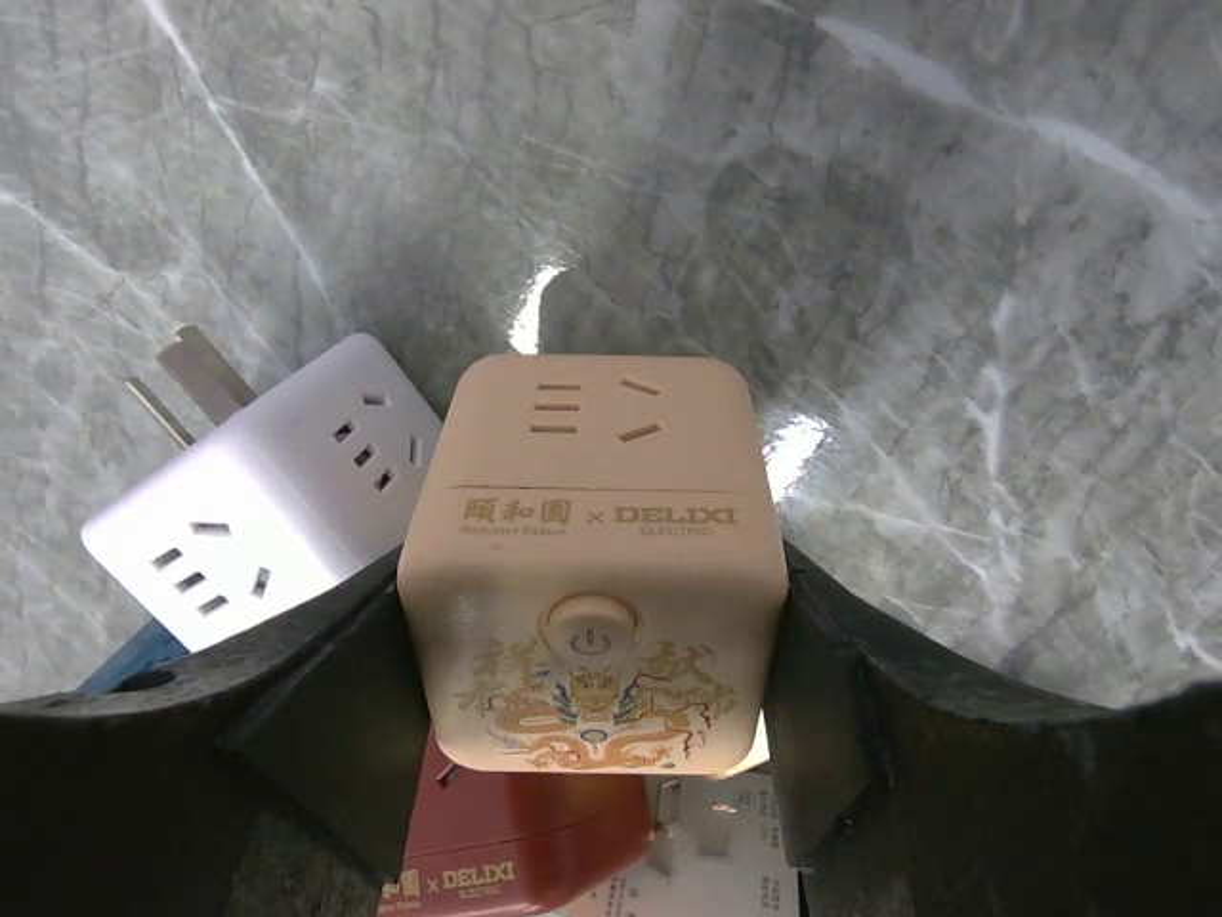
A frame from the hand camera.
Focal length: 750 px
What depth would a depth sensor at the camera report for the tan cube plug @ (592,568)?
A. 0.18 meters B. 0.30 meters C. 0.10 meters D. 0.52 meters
C

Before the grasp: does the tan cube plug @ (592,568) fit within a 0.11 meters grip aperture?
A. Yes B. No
A

